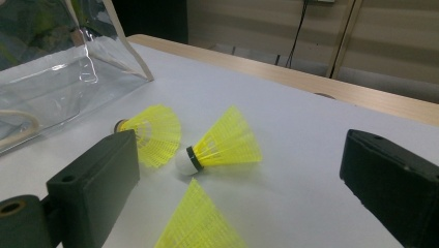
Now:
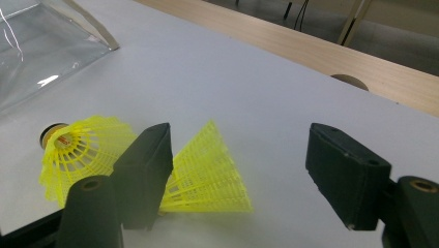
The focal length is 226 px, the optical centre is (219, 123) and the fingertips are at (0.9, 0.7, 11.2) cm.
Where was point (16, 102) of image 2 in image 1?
[86, 114]
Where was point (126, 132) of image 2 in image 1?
[174, 120]
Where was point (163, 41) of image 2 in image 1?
[185, 75]
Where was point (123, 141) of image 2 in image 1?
[171, 127]
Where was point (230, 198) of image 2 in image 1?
[248, 154]
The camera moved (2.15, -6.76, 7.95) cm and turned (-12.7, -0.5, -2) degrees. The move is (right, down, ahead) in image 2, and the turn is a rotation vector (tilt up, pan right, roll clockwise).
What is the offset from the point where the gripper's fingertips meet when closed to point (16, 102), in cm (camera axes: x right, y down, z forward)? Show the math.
In image 1: (86, 114)
Lens distortion: small
Without the rotation = (86, 114) rotated by (12.7, 0.5, 2) degrees = (85, 58)
Disparity in x = 85 - 16 = 69 px
Pixels from centre = 85 - 219 = -134 px
Depth = (focal length * move right - pixels from centre * move ahead) / disparity = (226 * 2.15 - (-134) * 7.95) / 69 = (485.9 - (-1065.3)) / 69 = 1551.2 / 69 = 22.5 cm
Right of the camera ~ -20.5 cm
Down from the camera ~ -2.1 cm
From the fingertips = (right, down, depth) - fingertips = (-20.5, -2.1, 22.5) - (0.9, 0.7, 11.2) = (-21.4, -2.8, 11.3) cm
Between the fingers? no
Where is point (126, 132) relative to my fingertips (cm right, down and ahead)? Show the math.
In image 1: (174, 120)
Lens distortion: small
Without the rotation = (174, 120) rotated by (12.7, 0.5, 2) degrees = (176, 67)
Disparity in y = 67 - 132 = -65 px
Pixels from centre = 67 - 123 = -56 px
Depth = (focal length * move down - pixels from centre * move ahead) / disparity = (226 * (-6.76) - (-56) * 7.95) / (-65) = (-1527.76 - (-445.2)) / (-65) = -1082.56 / (-65) = 16.7 cm
Right of the camera = (x - centre x) * depth / focal length = (126 - 219) * 16.7 / 226 = -6.9 cm
Down from the camera = (y - centre y) * depth / focal length = (132 - 123) * 16.7 / 226 = 0.7 cm
From the fingertips = (right, down, depth) - fingertips = (-6.9, 0.7, 16.7) - (0.9, 0.7, 11.2) = (-7.8, 0.0, 5.5) cm
Between the fingers? no
